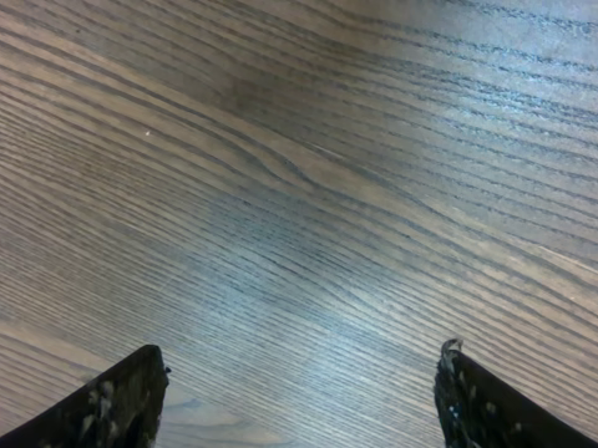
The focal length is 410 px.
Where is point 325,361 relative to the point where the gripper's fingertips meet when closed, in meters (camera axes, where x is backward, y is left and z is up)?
(-0.111, -0.013, -0.036)

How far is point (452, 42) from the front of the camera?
0.468 ft

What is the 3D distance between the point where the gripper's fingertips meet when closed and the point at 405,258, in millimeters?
96

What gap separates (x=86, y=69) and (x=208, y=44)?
0.055 meters

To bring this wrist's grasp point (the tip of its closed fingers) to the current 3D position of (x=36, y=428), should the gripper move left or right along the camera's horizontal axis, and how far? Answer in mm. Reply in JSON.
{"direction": "left", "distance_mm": 38}

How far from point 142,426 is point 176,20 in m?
0.140

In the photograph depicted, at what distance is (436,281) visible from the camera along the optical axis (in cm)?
17.9

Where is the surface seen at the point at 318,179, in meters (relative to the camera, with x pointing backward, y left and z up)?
(-0.170, -0.008, 0.018)

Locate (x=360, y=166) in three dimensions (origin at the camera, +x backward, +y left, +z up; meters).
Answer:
(-0.165, -0.025, 0.024)

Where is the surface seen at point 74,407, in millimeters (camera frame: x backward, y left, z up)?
(-64, 35, -29)

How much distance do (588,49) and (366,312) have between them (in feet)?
0.439

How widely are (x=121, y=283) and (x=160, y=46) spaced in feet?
0.384

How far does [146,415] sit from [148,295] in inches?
5.17

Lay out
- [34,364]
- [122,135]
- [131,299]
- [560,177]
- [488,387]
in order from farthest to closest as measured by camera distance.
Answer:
[34,364] > [131,299] > [122,135] > [560,177] > [488,387]

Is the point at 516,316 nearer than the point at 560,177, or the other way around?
the point at 560,177

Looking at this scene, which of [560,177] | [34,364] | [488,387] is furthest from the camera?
[34,364]

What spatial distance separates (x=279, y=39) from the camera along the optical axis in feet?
0.496

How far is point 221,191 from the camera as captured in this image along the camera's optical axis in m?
0.179

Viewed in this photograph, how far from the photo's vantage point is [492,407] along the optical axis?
0.224ft

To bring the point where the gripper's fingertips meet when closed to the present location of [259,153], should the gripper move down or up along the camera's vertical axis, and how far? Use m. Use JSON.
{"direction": "up", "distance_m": 0.063}

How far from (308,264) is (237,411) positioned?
10.6 centimetres

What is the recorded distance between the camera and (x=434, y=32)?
0.142 metres

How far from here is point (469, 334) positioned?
0.186 metres

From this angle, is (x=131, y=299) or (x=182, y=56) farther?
(x=131, y=299)

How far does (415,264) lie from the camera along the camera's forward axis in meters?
0.177

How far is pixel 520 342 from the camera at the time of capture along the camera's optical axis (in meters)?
0.184

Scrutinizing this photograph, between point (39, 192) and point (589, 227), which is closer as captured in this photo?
point (589, 227)
